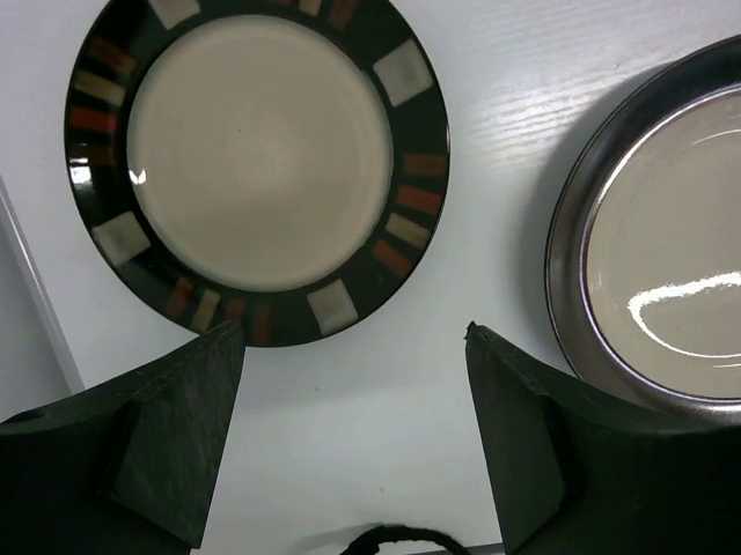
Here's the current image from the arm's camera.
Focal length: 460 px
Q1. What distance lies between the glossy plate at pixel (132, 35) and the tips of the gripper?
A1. roughly 232 millimeters

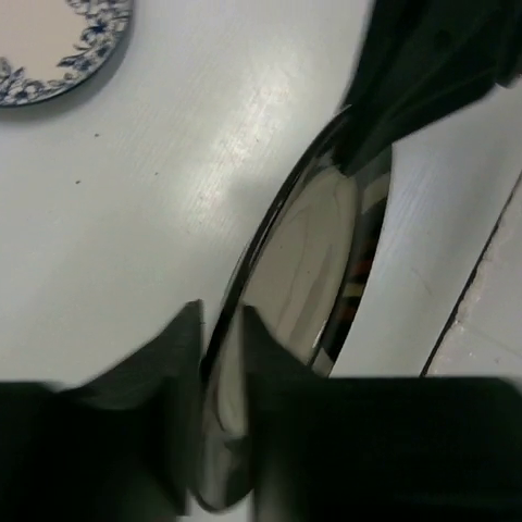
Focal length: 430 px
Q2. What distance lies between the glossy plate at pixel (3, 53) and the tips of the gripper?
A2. roughly 360 millimeters

